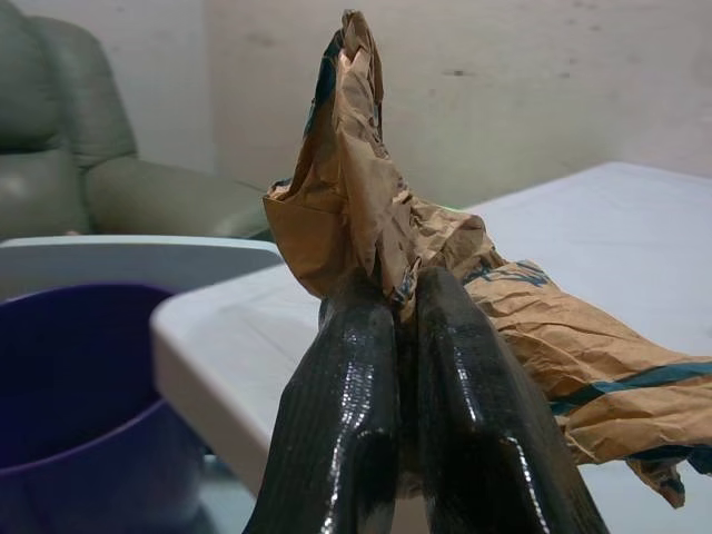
### What's the depth to the spot at pixel 425,290 (cm)? Tell me briefly.
It's roughly 8.1 centimeters from the lens.

### what's the gap in depth from the spot at pixel 323,279 to the spot at pixel 442,28
I need it in cm. Tell me briefly.
Estimated 77.2 centimeters.

### In this image, is the spot at pixel 340,366 over 4 centimeters away from the camera? Write 1 for yes and 0 for no.
1

### Say the depth of the spot at pixel 694,419. I need it in cm. Tell me briefly.
7.1 centimeters or so.

### Depth to the spot at pixel 290,403, please. I need it in cm. Tell me briefly.
It's roughly 6.2 centimeters from the lens.

